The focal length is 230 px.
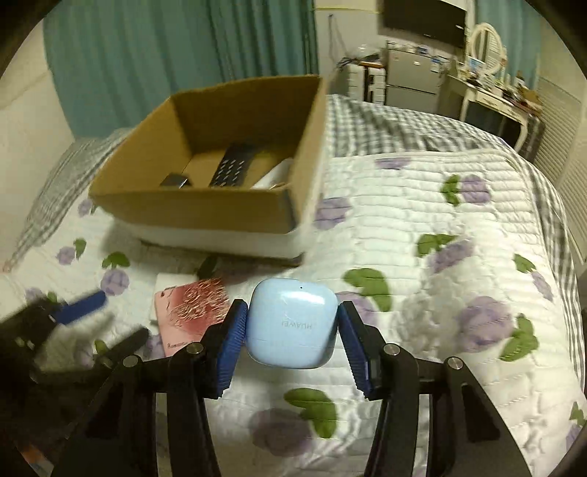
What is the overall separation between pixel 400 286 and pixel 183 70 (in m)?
1.82

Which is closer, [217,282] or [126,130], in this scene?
[217,282]

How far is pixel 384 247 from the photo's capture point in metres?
0.20

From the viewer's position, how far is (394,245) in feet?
0.65

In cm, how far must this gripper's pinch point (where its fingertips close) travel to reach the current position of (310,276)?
6.5

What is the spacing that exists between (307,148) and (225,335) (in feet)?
0.40

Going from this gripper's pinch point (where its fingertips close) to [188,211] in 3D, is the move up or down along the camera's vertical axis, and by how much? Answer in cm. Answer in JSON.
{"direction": "up", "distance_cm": 6.0}

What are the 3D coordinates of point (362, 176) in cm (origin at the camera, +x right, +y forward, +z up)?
(8.1, 24.8, 8.2)

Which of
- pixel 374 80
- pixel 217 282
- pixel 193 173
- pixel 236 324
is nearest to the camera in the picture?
pixel 236 324

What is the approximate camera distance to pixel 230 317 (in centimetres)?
9.2

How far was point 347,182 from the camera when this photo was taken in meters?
0.25

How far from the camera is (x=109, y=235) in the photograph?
242 millimetres

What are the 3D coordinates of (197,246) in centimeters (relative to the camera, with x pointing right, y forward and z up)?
(-8.5, 19.1, 0.0)

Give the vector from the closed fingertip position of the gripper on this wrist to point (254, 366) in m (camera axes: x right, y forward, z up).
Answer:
(-0.031, 0.026, -0.056)

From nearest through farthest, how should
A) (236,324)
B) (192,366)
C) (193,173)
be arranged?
(192,366) < (236,324) < (193,173)

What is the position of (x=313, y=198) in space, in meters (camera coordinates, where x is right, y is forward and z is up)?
(0.017, 0.186, 0.040)

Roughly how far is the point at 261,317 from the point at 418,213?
200 mm

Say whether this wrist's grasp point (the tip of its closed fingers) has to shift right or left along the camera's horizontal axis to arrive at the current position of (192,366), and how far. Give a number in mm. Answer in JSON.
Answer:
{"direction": "left", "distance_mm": 34}

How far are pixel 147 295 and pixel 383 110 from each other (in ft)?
1.62

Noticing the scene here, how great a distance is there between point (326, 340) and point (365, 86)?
1629 mm

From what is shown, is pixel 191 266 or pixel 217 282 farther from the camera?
pixel 191 266

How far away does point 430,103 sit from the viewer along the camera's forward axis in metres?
1.18

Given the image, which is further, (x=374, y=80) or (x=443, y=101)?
(x=443, y=101)

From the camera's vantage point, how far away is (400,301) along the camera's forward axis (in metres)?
0.17

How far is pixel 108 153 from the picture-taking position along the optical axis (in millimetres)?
347

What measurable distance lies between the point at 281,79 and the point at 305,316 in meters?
0.24

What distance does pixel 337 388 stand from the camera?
5.42 inches
